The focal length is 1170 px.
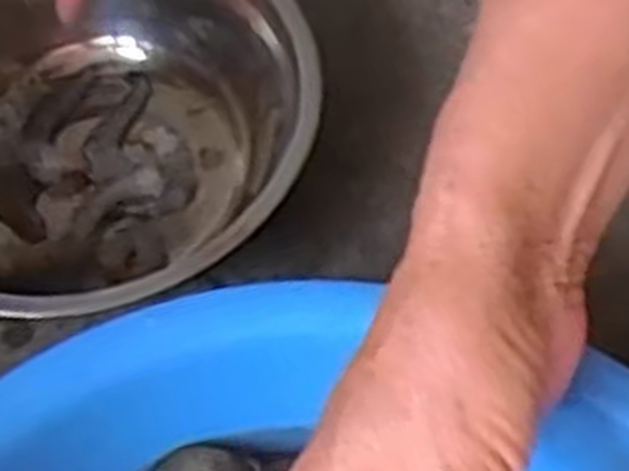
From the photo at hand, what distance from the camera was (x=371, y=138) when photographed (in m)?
0.586

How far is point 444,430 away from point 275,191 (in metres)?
0.214

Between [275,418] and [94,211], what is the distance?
165mm

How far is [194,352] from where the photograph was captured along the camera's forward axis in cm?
40.2

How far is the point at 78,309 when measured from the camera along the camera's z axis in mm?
458

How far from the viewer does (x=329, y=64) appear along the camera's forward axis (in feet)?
1.993

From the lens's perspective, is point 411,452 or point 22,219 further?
point 22,219

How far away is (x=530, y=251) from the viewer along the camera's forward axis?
0.985 ft

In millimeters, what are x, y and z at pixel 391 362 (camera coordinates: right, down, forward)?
(19, 32, 289)

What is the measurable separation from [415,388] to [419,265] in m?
0.032

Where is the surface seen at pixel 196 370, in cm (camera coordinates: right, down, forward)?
(-4.1, 4.7, 40.6)

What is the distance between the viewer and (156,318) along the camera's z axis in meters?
0.399

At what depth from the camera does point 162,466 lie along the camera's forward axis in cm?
42.8

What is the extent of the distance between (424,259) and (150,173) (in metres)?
0.275

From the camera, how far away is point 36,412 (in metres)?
0.387

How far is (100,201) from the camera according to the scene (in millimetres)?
546

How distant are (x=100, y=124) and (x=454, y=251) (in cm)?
32.6

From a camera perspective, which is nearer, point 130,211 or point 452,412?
point 452,412

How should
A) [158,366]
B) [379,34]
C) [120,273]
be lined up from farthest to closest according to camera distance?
[379,34]
[120,273]
[158,366]

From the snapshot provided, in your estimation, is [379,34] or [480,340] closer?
[480,340]

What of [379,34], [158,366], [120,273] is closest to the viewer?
[158,366]

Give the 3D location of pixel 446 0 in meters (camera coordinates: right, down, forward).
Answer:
(0.069, -0.123, 0.617)

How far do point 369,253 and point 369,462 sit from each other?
264 millimetres
